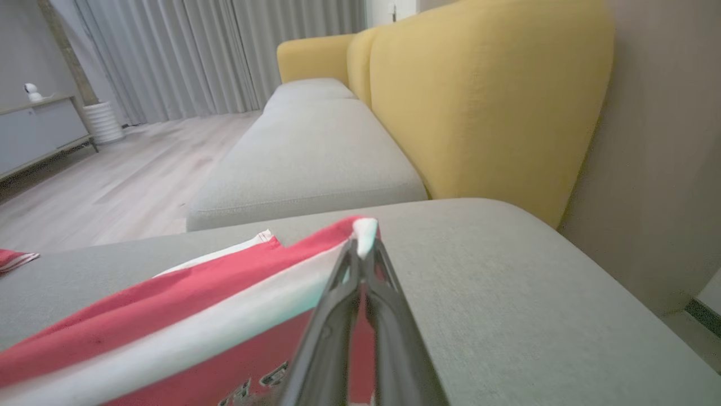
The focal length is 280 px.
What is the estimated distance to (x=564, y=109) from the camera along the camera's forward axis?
20.10 inches

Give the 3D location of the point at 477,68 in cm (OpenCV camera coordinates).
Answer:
(20.6, -27.7, 48.3)

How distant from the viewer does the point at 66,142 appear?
7.014 feet

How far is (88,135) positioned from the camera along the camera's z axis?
2.38m

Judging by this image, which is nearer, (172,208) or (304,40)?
(172,208)

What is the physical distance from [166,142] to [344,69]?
1.75 meters

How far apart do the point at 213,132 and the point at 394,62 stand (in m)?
2.30

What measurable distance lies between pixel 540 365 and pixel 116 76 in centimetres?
449.7

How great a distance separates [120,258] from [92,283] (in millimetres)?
55

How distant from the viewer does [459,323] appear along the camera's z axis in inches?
10.35

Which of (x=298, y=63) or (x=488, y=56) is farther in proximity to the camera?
(x=298, y=63)

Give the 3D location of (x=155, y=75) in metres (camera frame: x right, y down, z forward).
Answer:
(-2.375, -1.743, 3.120)

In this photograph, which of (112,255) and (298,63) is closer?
(112,255)

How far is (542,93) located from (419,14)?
572 mm

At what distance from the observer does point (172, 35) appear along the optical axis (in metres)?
2.94

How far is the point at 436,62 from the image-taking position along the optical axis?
58.9 centimetres

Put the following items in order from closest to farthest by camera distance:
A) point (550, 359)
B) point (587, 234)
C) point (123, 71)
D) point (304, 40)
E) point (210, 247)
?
point (550, 359), point (210, 247), point (587, 234), point (304, 40), point (123, 71)

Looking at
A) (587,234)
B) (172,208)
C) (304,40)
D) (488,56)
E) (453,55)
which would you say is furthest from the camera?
(304,40)

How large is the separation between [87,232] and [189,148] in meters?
1.21

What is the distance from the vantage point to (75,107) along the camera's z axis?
7.380 feet

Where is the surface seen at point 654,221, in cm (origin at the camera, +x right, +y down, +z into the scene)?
(53.7, -0.7, 48.5)

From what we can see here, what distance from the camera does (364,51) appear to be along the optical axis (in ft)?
4.91

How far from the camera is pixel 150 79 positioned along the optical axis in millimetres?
3137
